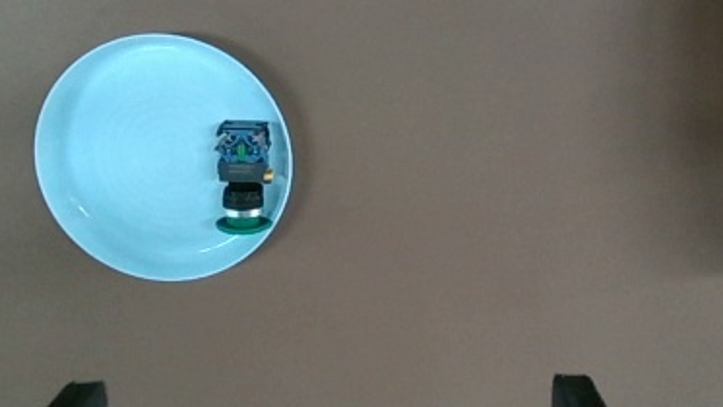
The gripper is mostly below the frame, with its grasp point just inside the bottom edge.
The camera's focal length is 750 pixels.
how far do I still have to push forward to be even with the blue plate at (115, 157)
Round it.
39 centimetres
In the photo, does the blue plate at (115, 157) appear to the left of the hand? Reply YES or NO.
YES
